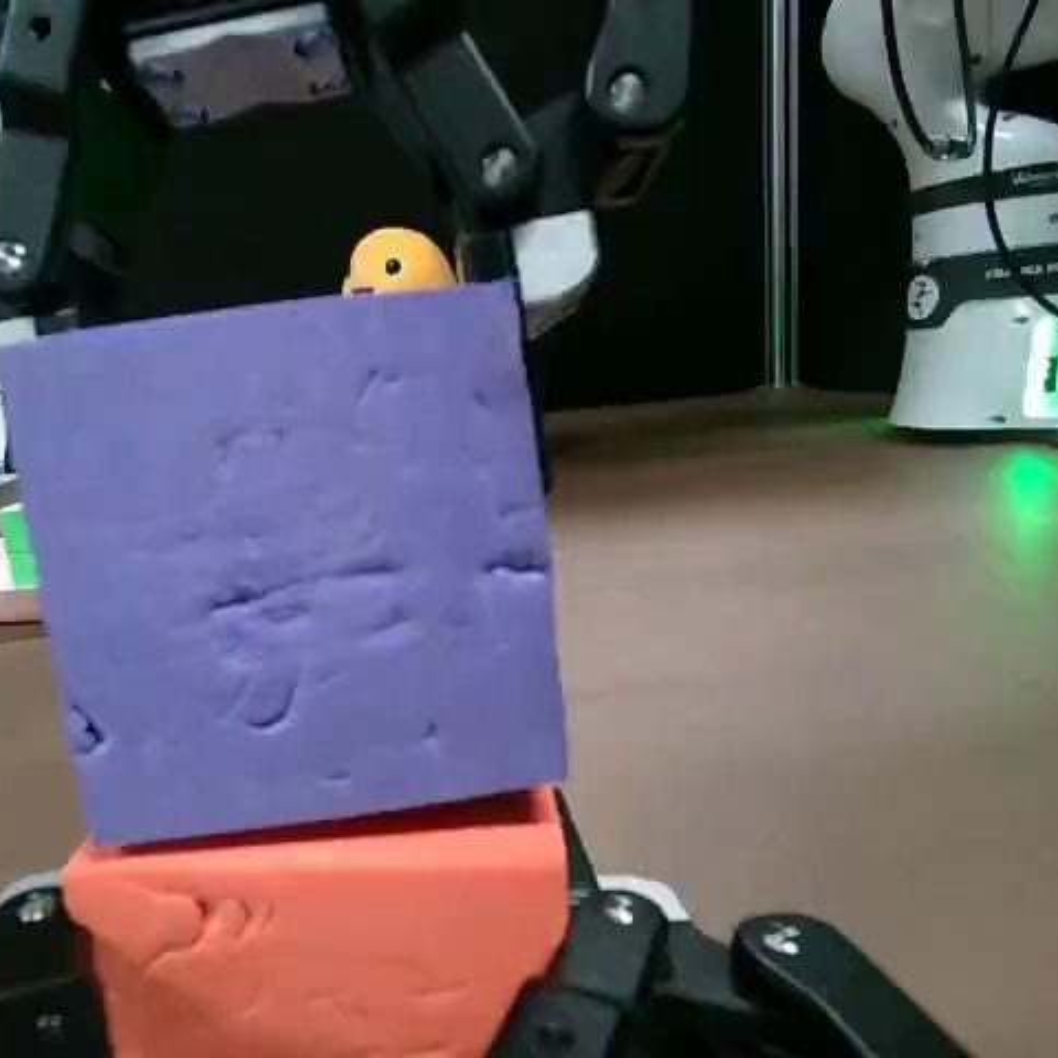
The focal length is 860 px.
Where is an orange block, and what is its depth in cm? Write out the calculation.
Position in the image: (318, 937)
Opposite edges: (97, 974), (567, 915)
Span in the image = √((567 - 97)² + (974 - 915)²) = 474 px
Actual span ≈ 5.5 cm
Distance = focal length · actual span / span in the image = 860 · 5.5 / 474 = 10.0 cm
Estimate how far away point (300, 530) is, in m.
0.090
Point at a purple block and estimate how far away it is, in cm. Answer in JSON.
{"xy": [283, 574], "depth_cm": 9.0}
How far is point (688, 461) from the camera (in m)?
0.753
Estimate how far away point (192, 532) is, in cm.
9.0
